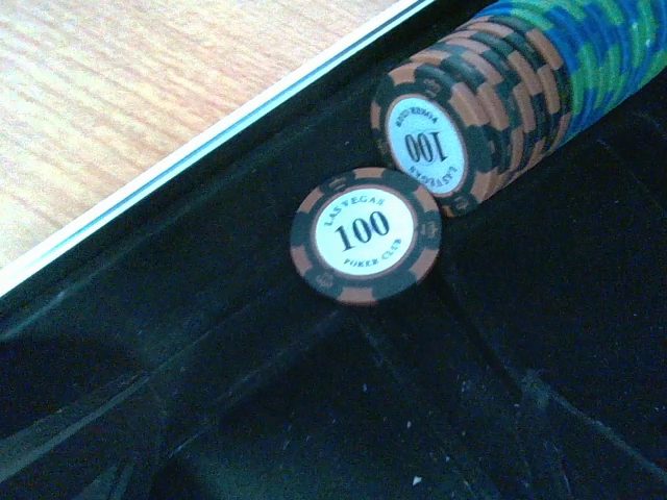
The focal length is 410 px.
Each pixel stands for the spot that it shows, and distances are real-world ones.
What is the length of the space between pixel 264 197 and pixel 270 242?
12 millimetres

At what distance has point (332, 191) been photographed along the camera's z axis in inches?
4.43

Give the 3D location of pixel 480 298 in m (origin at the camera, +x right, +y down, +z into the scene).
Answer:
(0.043, 0.014, 0.119)

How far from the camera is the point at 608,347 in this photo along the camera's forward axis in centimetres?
12.1

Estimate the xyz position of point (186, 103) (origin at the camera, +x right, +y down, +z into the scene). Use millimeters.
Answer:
(-46, -46, 127)

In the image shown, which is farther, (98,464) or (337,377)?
(337,377)

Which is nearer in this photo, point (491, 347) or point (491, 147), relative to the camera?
point (491, 147)

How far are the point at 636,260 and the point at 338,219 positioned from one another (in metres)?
0.094

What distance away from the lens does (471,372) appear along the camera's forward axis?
0.386 feet

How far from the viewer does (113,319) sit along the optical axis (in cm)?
10.6

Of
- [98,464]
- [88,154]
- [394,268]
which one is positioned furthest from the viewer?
[88,154]

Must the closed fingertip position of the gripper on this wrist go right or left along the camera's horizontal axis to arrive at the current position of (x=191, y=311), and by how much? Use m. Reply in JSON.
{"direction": "left", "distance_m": 0.040}

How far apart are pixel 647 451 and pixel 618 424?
10mm

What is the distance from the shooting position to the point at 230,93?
12.8 cm

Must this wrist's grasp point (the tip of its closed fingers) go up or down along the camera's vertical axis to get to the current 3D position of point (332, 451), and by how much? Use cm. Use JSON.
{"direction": "down", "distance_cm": 2.2}

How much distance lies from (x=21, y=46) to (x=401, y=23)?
0.390 ft

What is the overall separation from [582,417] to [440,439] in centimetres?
4.7

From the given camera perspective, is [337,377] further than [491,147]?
Yes

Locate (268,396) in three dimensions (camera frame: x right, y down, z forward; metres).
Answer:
(-0.018, 0.041, 0.112)

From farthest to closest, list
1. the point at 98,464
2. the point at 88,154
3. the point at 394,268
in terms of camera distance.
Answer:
the point at 88,154 > the point at 394,268 > the point at 98,464

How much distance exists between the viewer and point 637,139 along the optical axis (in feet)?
0.393

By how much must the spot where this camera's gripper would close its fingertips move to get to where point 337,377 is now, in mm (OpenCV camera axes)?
(0, 2, 20)

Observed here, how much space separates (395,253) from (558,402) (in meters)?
0.048

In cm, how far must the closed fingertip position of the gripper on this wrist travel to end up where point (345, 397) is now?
2.1

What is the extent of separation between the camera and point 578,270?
0.404 ft

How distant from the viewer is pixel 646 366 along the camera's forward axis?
12.0 cm

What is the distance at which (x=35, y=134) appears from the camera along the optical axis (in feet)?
0.408
